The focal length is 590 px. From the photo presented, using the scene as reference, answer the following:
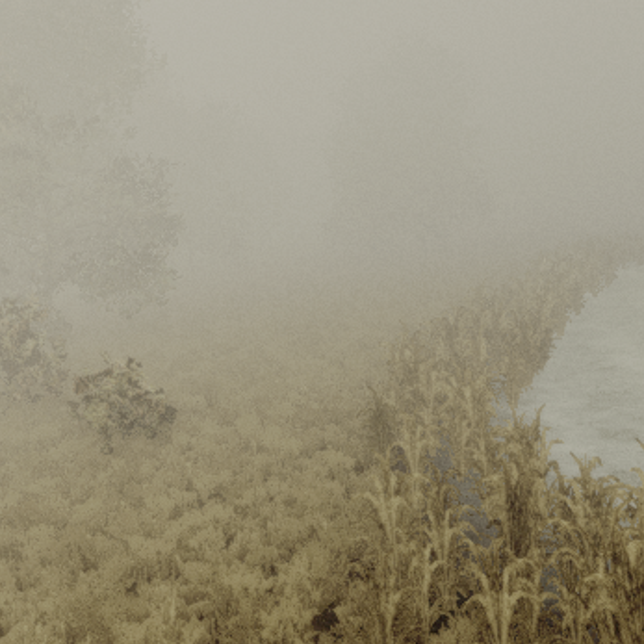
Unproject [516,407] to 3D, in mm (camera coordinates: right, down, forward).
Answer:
(4590, 1892, 15314)

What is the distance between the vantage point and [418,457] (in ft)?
34.9

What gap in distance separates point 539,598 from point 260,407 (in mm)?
9079

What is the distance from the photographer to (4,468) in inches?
472

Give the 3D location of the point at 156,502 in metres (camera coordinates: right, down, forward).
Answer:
(-2.82, 2.93, 10.40)

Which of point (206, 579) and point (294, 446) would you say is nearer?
point (206, 579)

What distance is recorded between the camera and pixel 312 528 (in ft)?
33.2

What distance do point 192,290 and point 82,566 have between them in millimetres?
28510

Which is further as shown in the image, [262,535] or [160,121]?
[160,121]

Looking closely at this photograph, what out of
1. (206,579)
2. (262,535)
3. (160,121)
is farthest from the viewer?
(160,121)

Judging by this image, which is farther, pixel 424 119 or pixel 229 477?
pixel 424 119

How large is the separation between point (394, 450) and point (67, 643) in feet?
22.0

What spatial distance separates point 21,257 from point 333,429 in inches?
881

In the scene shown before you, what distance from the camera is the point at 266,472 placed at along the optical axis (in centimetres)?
1228

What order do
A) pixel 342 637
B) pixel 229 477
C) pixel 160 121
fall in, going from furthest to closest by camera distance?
1. pixel 160 121
2. pixel 229 477
3. pixel 342 637

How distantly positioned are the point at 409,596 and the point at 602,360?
43.0 feet

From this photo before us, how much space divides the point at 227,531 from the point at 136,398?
13.2 feet

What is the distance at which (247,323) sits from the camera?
25.3 meters

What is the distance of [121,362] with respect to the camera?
13.3 m
